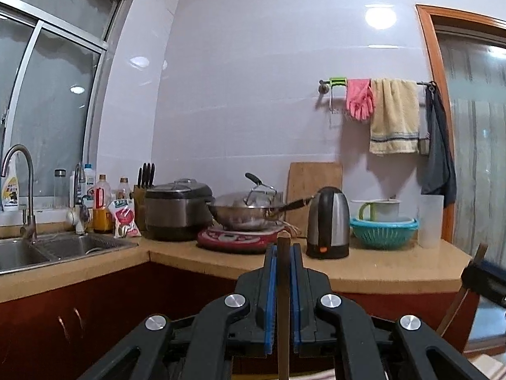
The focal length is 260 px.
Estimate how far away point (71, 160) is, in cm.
104.8
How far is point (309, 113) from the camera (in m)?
1.24
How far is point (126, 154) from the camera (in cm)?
130.3
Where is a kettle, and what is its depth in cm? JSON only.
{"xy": [328, 234], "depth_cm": 78.6}
